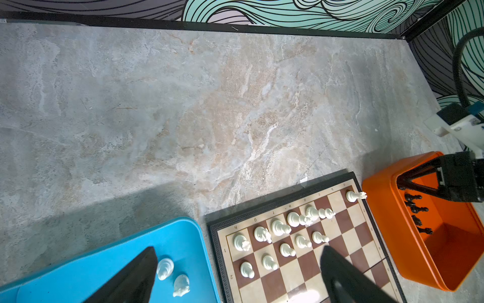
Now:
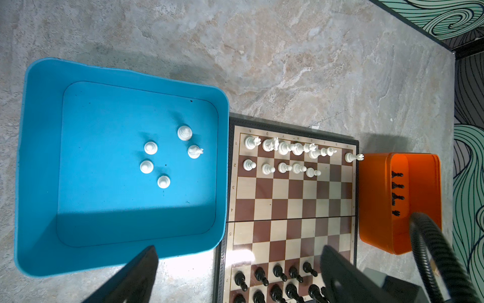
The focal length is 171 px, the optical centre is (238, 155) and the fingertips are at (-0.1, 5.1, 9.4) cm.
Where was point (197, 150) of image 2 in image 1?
[183, 287]
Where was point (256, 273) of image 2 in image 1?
out of view
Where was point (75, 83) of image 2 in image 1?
[22, 285]
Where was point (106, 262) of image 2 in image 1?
out of view
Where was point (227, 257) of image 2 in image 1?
out of view
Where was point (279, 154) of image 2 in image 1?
[276, 237]
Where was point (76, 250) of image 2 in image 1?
out of view
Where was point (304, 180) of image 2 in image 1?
[314, 249]
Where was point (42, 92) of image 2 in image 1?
out of view
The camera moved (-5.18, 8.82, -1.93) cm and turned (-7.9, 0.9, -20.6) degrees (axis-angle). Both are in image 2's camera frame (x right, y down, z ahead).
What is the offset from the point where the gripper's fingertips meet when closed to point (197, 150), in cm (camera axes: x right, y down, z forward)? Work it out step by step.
In image 1: (183, 287)
Lens distortion: small
Corrected for the turn = (183, 287) rotated by (7.9, -0.9, 20.6) degrees = (149, 229)
Parallax in y = 229 - 150 = 79 px
Pixels from centre = 229 - 155 = 74 px
Depth = (focal length × move down - pixels from centre × move ahead) / parallax = (171 × 8.82 - 74 × (-1.93)) / 79 = (1508.22 - (-142.82)) / 79 = 1651.04 / 79 = 20.9 cm
Right of the camera = (x - centre x) × depth / focal length = (197 - 238) × 20.9 / 171 = -5.0 cm
Down from the camera = (y - centre y) × depth / focal length = (150 - 155) × 20.9 / 171 = -0.6 cm
Offset = (right, down, depth) - fingertips = (-5.0, -0.6, 20.9) - (-0.1, 5.1, 9.4) = (-4.9, -5.7, 11.5) cm
Would closing now pinch that exact spot? no
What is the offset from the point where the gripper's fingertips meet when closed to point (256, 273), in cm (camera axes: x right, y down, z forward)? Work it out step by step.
In image 1: out of view, so can't triangulate
Estimated depth ≈ 25.9 cm
Right of the camera ≈ 2.8 cm
Down from the camera ≈ 16.7 cm
Offset = (right, down, depth) - fingertips = (2.8, 16.7, 25.9) - (-0.1, 5.1, 9.4) = (2.9, 11.6, 16.5) cm
Would closing now pinch that exact spot? no
